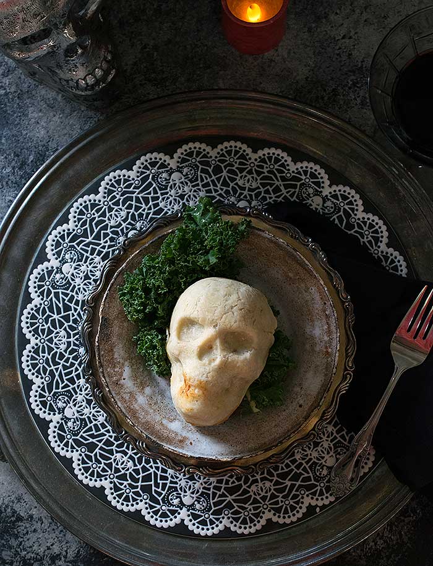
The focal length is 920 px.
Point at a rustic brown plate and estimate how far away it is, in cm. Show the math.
Location: (242, 432)
Opposite edges: (102, 407), (349, 304)
Span in pixels = sqrt((349 - 102)**2 + (407 - 304)**2) = 268 px
Physical span ~ 20.8 cm
Distance from the camera = focal length * physical span / span in pixels = 920 * 20.8 / 268 = 71.4 cm
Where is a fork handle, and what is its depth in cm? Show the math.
Location: (360, 446)
Opposite edges: (335, 494), (399, 368)
Span in pixels = sqrt((399 - 335)**2 + (494 - 368)**2) = 141 px
Physical span ~ 11.5 cm
Distance from the camera = focal length * physical span / span in pixels = 920 * 11.5 / 141 = 75.0 cm
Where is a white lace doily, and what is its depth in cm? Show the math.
Location: (65, 349)
Opposite edges: (161, 525), (185, 145)
Span in pixels = sqrt((185 - 161)**2 + (525 - 145)**2) = 381 px
Physical span ~ 31.9 cm
Distance from the camera = focal length * physical span / span in pixels = 920 * 31.9 / 381 = 77.0 cm
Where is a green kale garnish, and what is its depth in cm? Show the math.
Location: (183, 270)
Opposite edges: (166, 237), (257, 411)
Span in pixels = sqrt((257 - 166)**2 + (411 - 237)**2) = 196 px
Physical span ~ 15.1 cm
Distance from the camera = focal length * physical span / span in pixels = 920 * 15.1 / 196 = 70.9 cm
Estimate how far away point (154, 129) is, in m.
0.779
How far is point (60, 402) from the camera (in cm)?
76.3
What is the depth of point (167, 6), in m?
0.810
